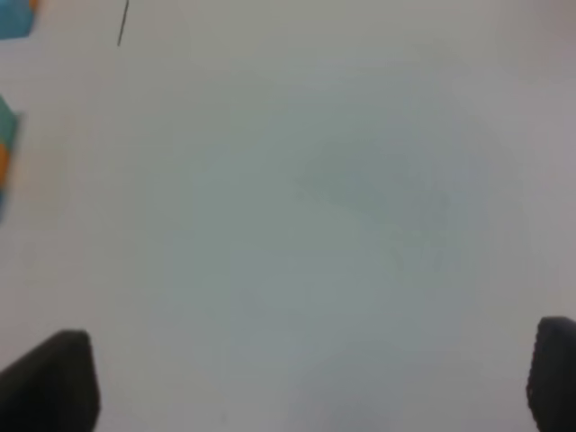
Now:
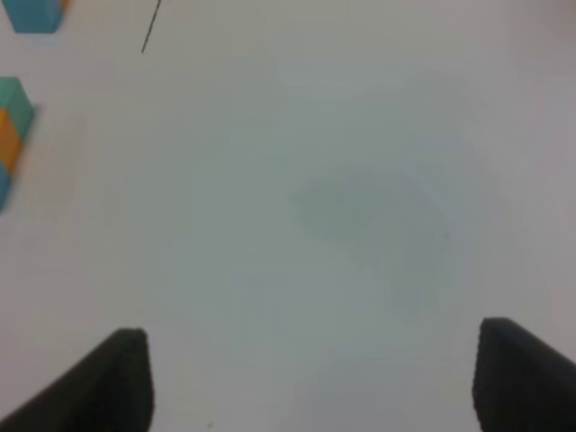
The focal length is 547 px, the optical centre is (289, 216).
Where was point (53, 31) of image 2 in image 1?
[27, 34]
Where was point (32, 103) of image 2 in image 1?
[14, 112]
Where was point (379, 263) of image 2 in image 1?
[377, 235]
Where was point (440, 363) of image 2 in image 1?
[446, 329]
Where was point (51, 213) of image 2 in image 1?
[45, 221]
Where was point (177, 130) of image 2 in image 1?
[162, 121]
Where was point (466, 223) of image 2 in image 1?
[462, 185]
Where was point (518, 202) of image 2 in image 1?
[514, 156]
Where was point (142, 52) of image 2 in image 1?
[118, 45]
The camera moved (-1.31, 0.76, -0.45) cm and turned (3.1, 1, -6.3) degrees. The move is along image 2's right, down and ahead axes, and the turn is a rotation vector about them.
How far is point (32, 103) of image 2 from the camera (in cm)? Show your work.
Same point in image 1: (14, 112)
Lens distortion: small
Corrected for the turn = (14, 112) rotated by (-3.1, -1, 6.3) degrees = (16, 112)
Disparity in x = 16 - 32 = -16 px
Pixels from centre = 16 - 289 = -273 px
Depth = (focal length · move right - pixels from centre · move ahead) / disparity = (547 · (-1.31) - (-273) · (-0.45)) / (-16) = (-716.57 - 122.85) / (-16) = -839.42 / (-16) = 52.5 cm
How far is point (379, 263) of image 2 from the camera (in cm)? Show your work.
Same point in image 1: (377, 235)
Lens distortion: small
Corrected for the turn = (377, 235) rotated by (-3.1, -1, 6.3) degrees = (363, 274)
Disparity in x = 363 - 379 = -16 px
Pixels from centre = 363 - 289 = 74 px
Depth = (focal length · move right - pixels from centre · move ahead) / disparity = (547 · (-1.31) - 74 · (-0.45)) / (-16) = (-716.57 - (-33.3)) / (-16) = -683.27 / (-16) = 42.7 cm
